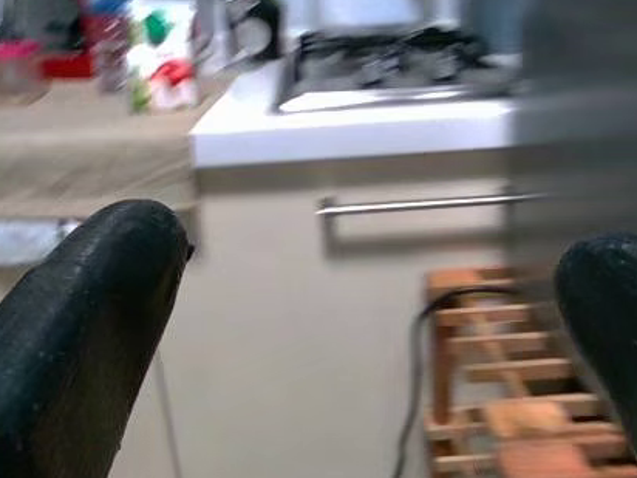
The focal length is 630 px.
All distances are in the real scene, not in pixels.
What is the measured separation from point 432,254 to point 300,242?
130mm

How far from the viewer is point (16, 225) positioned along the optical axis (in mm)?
571

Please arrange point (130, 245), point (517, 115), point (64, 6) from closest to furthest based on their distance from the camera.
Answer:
point (130, 245) < point (517, 115) < point (64, 6)

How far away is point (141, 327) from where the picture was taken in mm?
86

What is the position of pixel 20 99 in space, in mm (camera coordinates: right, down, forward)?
(-367, -171, 759)

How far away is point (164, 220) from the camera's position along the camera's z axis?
9.8 centimetres

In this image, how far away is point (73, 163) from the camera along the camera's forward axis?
0.555 m

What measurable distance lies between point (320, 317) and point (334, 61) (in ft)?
1.055

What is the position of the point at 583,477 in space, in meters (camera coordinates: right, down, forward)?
(0.151, 0.136, 0.365)

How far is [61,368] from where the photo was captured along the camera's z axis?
0.211ft

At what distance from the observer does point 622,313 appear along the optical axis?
8.6 centimetres

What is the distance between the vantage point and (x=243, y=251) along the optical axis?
61.1 centimetres

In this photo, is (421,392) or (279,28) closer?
(421,392)

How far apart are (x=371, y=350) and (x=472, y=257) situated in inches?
5.63

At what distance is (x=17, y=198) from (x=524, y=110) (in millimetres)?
447

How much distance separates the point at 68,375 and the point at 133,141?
520 millimetres

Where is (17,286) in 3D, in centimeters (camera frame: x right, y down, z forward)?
(-3.5, 0.5, 7.2)

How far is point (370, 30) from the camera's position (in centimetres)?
83.2

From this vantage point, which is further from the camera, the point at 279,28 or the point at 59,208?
the point at 279,28

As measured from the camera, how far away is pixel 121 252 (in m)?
0.083

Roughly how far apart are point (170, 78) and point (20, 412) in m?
0.616

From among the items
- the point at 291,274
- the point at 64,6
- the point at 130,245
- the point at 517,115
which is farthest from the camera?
the point at 64,6

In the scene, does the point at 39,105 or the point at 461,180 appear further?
the point at 39,105
